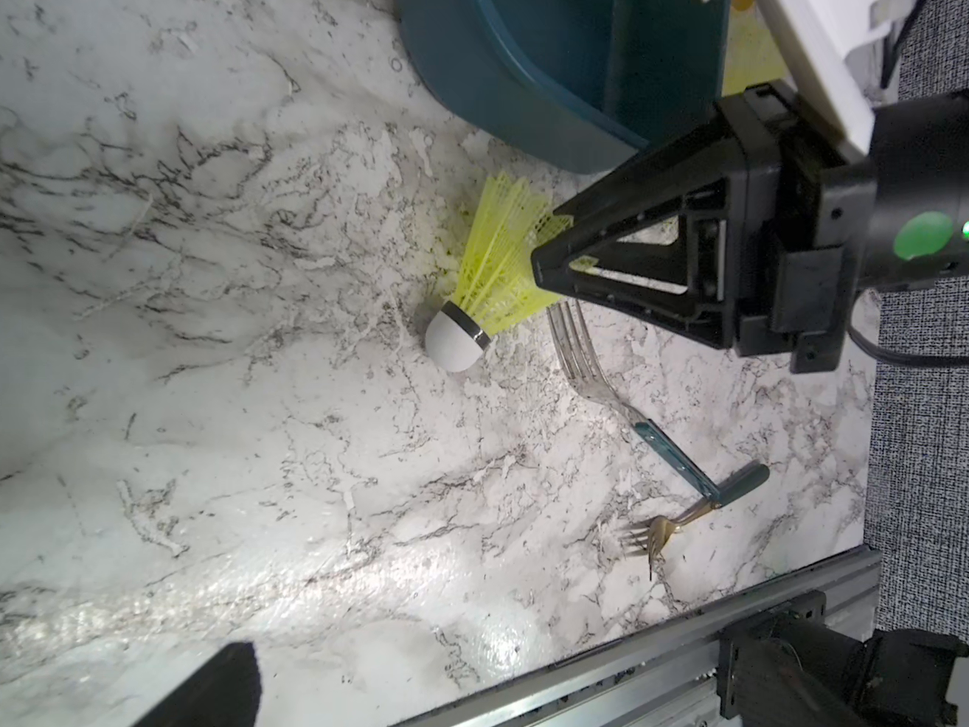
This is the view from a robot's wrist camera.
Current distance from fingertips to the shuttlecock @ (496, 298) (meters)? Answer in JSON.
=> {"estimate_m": 0.147}
